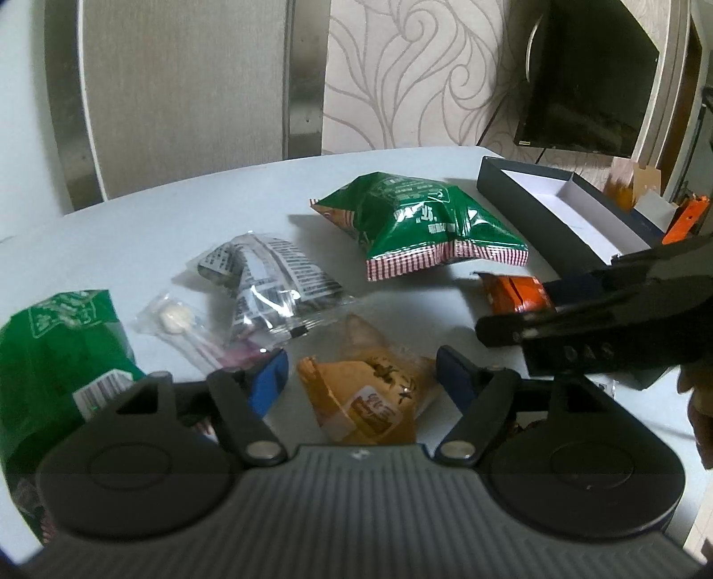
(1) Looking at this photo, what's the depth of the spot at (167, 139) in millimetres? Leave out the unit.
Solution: 349
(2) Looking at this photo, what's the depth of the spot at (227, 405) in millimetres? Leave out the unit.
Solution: 74
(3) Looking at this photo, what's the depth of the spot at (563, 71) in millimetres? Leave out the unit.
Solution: 542
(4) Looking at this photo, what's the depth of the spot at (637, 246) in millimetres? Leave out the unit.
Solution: 290
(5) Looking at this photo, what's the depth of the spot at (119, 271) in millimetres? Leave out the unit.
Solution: 203
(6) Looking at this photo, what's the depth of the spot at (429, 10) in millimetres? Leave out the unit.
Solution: 434
